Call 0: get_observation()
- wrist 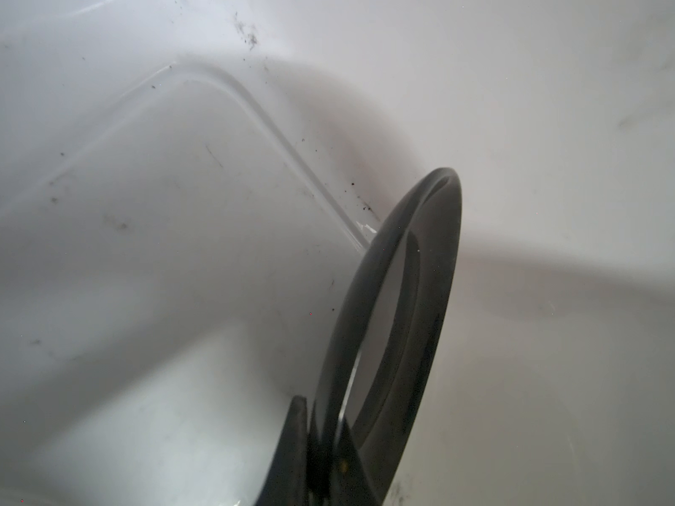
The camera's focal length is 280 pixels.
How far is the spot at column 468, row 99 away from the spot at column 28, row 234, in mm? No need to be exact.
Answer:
177
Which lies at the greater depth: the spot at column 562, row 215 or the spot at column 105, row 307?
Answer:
spot at column 562, row 215
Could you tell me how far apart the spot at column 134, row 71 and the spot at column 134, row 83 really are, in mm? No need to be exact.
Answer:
4
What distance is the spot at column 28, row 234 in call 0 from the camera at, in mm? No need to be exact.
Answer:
80
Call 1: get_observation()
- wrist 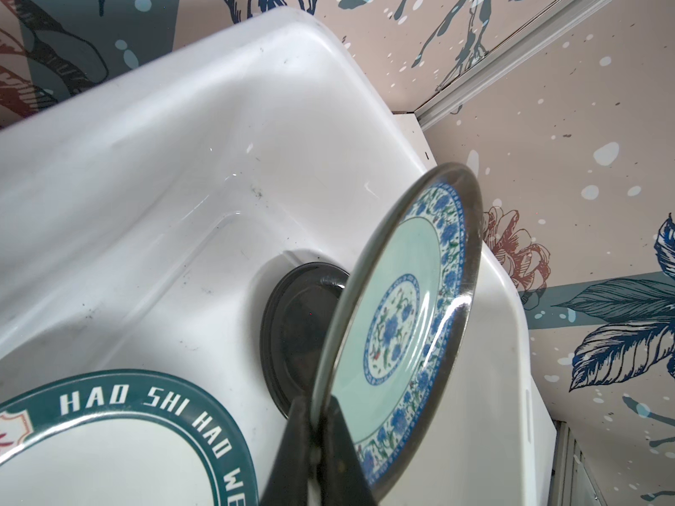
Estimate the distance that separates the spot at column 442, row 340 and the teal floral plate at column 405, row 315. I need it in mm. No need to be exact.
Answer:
48
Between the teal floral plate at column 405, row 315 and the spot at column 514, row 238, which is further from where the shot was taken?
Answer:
spot at column 514, row 238
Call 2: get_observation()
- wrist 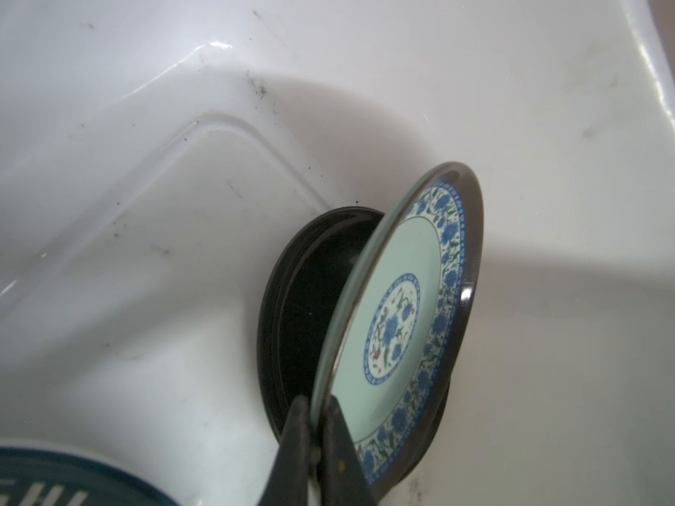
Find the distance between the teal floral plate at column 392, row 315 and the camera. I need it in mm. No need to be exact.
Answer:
137
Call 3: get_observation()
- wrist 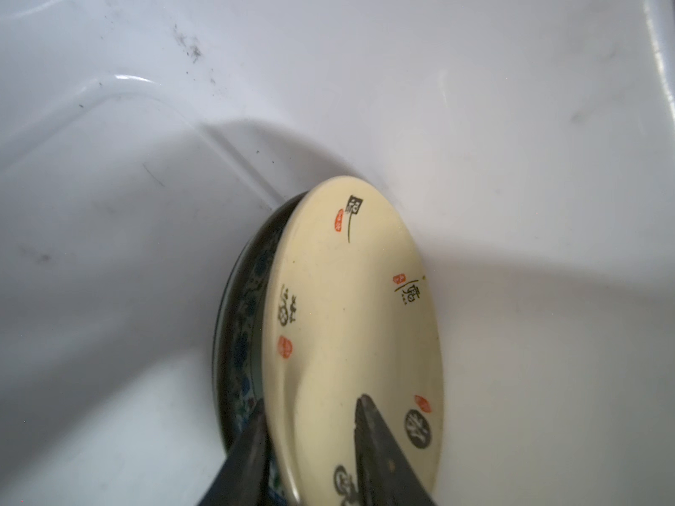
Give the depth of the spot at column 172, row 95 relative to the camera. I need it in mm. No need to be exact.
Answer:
121
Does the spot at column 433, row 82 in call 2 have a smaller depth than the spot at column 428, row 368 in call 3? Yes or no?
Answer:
Yes.
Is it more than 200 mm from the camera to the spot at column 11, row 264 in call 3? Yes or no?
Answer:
No.
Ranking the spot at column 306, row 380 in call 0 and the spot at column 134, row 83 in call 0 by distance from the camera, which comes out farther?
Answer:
spot at column 306, row 380 in call 0
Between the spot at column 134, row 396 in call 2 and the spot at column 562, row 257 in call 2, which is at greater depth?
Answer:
spot at column 562, row 257 in call 2
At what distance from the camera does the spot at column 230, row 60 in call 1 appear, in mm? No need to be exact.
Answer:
129
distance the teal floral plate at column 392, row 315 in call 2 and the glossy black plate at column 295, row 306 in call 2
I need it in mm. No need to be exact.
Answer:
46
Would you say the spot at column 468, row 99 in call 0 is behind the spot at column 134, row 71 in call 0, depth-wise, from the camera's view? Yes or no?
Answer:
Yes.
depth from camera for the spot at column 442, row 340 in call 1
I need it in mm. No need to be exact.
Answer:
186
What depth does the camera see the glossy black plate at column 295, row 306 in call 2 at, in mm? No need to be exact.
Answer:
138
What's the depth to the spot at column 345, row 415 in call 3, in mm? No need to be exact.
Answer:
121
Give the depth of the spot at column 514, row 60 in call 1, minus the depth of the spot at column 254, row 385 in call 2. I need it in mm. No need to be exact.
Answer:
402
